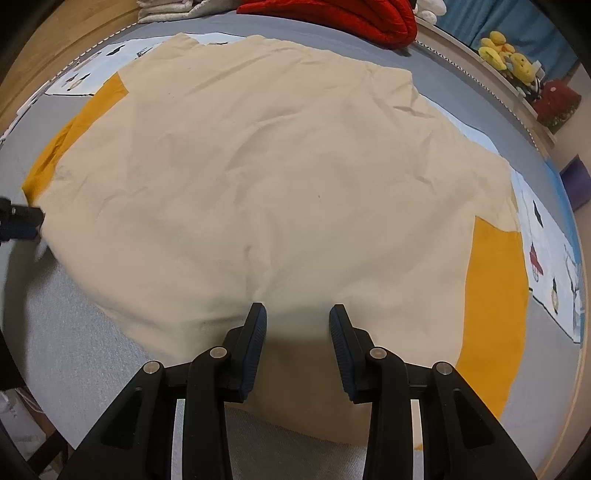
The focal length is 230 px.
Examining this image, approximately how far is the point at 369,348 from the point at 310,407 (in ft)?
0.200

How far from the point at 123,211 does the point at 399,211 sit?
0.193 meters

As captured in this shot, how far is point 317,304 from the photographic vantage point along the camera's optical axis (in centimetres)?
12.3

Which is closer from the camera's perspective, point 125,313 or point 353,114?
point 125,313

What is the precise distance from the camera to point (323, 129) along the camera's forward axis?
0.514ft

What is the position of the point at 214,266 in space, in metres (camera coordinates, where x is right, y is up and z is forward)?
(-0.047, -0.009, 0.123)

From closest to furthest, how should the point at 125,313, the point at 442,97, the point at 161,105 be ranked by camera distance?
the point at 125,313 < the point at 161,105 < the point at 442,97

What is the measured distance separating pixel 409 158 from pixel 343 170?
0.215 feet

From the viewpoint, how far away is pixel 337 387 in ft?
0.366

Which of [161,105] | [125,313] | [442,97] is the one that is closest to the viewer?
[125,313]

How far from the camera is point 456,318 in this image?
131 millimetres

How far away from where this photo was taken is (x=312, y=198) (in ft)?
0.458

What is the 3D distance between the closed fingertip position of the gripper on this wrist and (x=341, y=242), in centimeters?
4.8

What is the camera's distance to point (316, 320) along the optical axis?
12.1cm

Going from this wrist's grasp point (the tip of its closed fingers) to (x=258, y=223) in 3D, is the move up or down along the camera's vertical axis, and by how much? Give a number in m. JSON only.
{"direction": "up", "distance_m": 0.052}

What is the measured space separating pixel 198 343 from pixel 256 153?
0.410ft

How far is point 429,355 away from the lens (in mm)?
120

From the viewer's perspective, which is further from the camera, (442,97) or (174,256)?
(442,97)

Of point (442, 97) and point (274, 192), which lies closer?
point (274, 192)

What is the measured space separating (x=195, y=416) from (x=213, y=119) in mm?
185

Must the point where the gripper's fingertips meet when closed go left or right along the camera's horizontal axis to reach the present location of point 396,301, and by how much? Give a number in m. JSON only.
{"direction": "right", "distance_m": 0.059}

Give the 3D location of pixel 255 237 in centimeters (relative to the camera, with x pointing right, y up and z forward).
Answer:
(-2.4, 0.7, 12.9)

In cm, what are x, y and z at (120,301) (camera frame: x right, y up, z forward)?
(-10.6, -3.1, 10.5)

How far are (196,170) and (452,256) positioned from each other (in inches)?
7.66

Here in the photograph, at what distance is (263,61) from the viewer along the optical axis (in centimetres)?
17.7

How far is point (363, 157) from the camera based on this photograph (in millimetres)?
154

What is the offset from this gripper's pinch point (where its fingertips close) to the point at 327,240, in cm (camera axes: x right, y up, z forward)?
(1.7, 4.2, 0.3)
